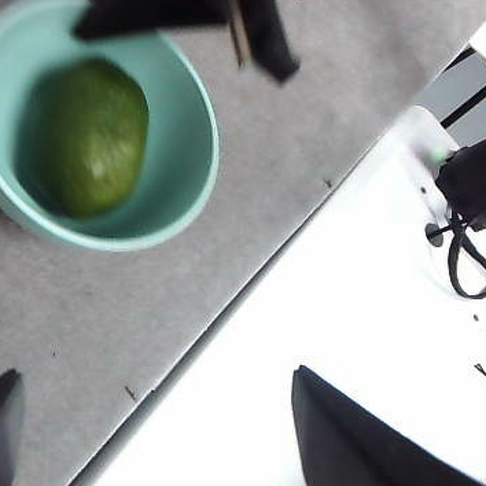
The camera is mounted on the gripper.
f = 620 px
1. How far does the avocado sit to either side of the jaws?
left by 34 millimeters
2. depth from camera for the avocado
approx. 295 millimeters
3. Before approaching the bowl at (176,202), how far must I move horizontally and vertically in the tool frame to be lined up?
right by 7 millimeters, then down by 25 millimeters
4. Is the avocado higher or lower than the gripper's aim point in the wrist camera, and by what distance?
up by 12 millimeters
